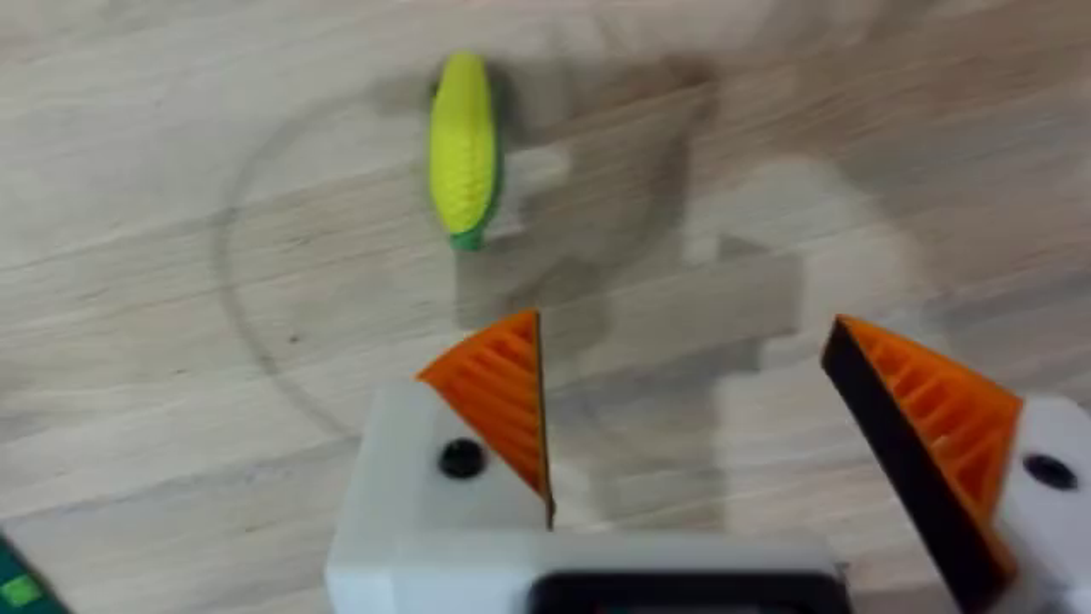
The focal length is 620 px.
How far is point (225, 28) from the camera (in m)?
0.30
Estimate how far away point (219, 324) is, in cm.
33.8
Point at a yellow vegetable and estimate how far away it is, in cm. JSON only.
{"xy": [462, 144], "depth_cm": 28.6}
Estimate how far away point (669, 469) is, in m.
0.36
